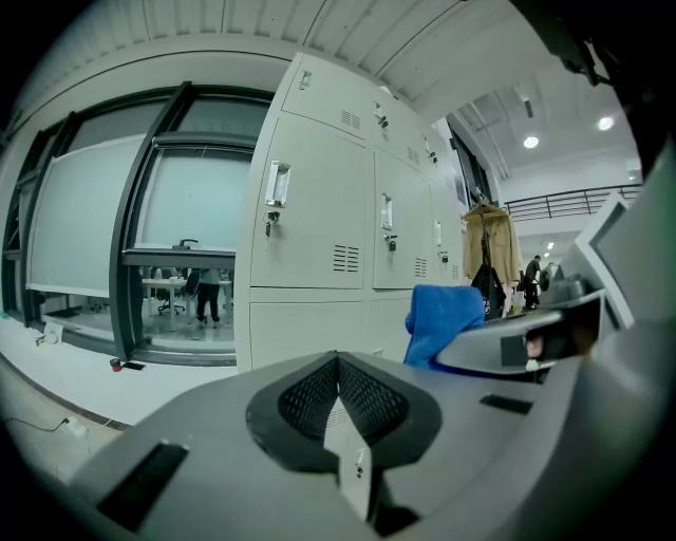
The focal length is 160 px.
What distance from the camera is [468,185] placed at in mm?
2150

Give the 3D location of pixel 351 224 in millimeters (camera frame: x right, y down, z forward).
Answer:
(35, -118, 382)

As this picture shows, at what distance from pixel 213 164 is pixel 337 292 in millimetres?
1269

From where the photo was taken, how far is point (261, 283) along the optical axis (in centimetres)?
29.2

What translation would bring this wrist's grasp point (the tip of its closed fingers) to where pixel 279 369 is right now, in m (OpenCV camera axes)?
(-0.042, 0.003, -0.028)

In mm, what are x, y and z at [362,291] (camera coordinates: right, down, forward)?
(65, 47, 397)

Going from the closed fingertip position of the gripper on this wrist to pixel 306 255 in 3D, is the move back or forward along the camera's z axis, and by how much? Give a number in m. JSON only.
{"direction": "forward", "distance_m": 0.224}

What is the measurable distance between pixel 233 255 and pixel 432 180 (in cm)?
110.9

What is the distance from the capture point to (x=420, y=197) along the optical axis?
518 mm

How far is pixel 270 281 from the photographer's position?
0.985 ft

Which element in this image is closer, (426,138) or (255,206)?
(255,206)

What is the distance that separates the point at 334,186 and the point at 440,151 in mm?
760

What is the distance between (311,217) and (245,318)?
0.820 ft

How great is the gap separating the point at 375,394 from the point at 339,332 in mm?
310

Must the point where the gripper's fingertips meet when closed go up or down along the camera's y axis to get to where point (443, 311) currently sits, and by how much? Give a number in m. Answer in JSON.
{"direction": "up", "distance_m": 0.025}

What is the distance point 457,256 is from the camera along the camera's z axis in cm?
65.1

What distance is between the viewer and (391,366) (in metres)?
0.09

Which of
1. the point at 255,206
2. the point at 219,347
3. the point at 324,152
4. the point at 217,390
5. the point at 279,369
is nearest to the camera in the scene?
the point at 217,390

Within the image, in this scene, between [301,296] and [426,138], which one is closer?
[301,296]

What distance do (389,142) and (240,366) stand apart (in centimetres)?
77.8

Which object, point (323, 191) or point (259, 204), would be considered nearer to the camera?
point (259, 204)

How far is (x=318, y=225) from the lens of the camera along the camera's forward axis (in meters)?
0.34

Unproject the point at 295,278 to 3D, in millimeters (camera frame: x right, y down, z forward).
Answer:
(-87, 12, 322)

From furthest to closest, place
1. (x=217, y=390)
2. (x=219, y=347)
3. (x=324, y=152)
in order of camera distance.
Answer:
(x=219, y=347)
(x=324, y=152)
(x=217, y=390)

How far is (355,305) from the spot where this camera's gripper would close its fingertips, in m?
0.28

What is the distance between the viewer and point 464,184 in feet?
6.04

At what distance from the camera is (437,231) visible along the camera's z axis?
0.56 m
